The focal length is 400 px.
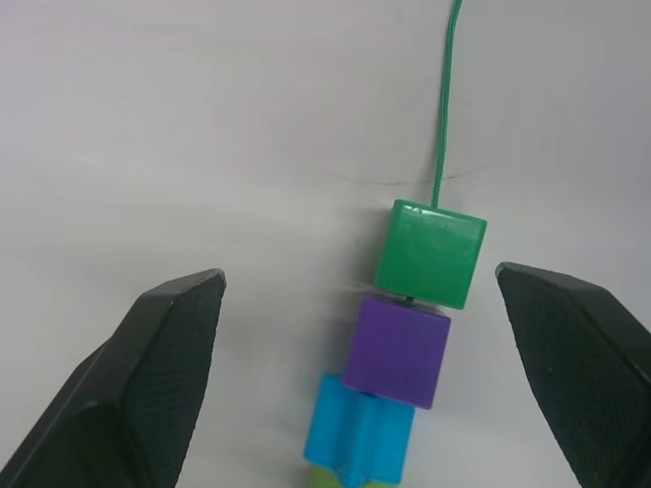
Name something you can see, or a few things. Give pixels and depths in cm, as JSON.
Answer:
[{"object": "glossy dark green cube", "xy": [429, 252], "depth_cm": 12.5}, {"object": "blue star-edged block", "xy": [360, 434], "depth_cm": 13.0}, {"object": "purple cube", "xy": [398, 350], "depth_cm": 12.7}]

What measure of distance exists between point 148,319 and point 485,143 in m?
0.140

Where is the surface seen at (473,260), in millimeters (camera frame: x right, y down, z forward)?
(46, 5, 123)

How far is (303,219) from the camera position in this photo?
17.1 cm

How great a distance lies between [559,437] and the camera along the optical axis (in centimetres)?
7.6

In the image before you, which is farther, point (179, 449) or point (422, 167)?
point (422, 167)

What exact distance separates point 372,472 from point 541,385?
2.76 inches

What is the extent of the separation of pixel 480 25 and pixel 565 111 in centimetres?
4.7

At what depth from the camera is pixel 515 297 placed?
92 millimetres

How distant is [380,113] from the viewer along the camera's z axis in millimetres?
165

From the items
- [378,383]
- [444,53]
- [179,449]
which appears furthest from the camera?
[444,53]

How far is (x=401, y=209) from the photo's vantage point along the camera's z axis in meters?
0.126

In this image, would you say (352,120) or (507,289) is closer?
(507,289)

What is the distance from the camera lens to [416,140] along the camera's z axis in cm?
16.3

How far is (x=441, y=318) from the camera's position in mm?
125

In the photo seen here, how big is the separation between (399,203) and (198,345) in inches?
2.90

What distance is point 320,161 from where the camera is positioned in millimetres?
170

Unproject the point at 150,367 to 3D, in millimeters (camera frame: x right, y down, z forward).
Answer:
(-28, 19, 63)
